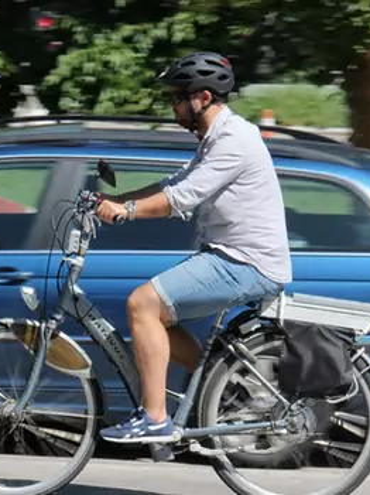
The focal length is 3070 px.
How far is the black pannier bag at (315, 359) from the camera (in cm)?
1106.2
